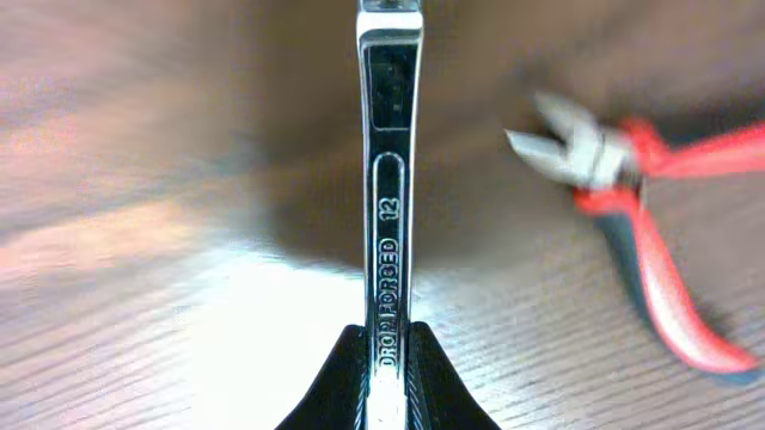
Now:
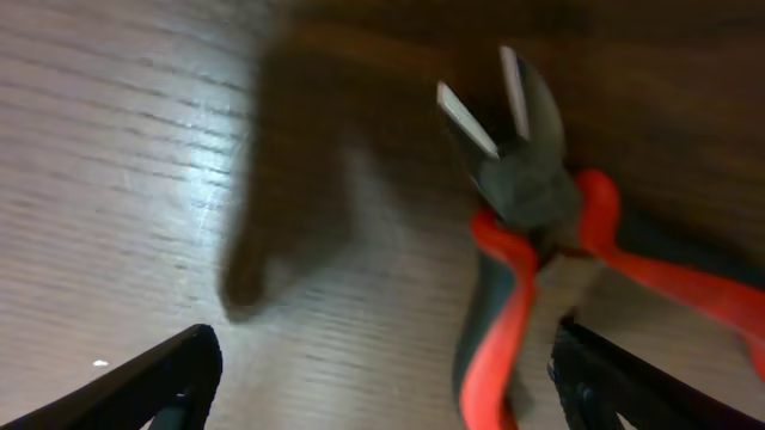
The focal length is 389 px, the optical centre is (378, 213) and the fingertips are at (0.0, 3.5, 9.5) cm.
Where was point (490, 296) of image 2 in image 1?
[621, 241]
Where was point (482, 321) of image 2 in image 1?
[629, 263]
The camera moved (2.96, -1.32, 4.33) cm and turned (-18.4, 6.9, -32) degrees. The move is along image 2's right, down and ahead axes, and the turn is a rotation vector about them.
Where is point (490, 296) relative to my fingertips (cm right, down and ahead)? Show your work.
Same point in image 1: (621, 241)
Lens distortion: small
With the camera's turn undone = (621, 241) rotated by (18.4, -6.9, 32) degrees = (543, 227)
Disparity in y = 227 - 296 = -69 px
Pixels from centre = 227 - 213 = 14 px
Depth = (focal length * move down - pixels from centre * move ahead) / disparity = (389 * (-1.32) - 14 * 4.33) / (-69) = (-513.48 - 60.62) / (-69) = -574.1 / (-69) = 8.3 cm
Right of the camera = (x - centre x) * depth / focal length = (490 - 378) * 8.3 / 389 = 2.4 cm
Down from the camera = (y - centre y) * depth / focal length = (296 - 213) * 8.3 / 389 = 1.8 cm
From the fingertips = (right, down, depth) - fingertips = (2.4, 1.8, 8.3) - (0.0, 3.5, 9.5) = (2.4, -1.7, -1.2) cm
Between the fingers? no
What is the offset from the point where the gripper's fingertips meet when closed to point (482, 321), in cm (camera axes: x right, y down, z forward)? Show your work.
Same point in image 1: (629, 263)
Lens distortion: small
With the camera's turn undone = (629, 263) rotated by (18.4, -6.9, 32) degrees = (536, 246)
Disparity in y = 246 - 321 = -75 px
Pixels from centre = 246 - 213 = 33 px
Depth = (focal length * move down - pixels from centre * move ahead) / disparity = (389 * (-1.32) - 33 * 4.33) / (-75) = (-513.48 - 142.89) / (-75) = -656.37 / (-75) = 8.8 cm
Right of the camera = (x - centre x) * depth / focal length = (482 - 378) * 8.8 / 389 = 2.4 cm
Down from the camera = (y - centre y) * depth / focal length = (321 - 213) * 8.8 / 389 = 2.4 cm
From the fingertips = (right, down, depth) - fingertips = (2.4, 2.4, 8.8) - (0.0, 3.5, 9.5) = (2.4, -1.1, -0.7) cm
Between the fingers? maybe
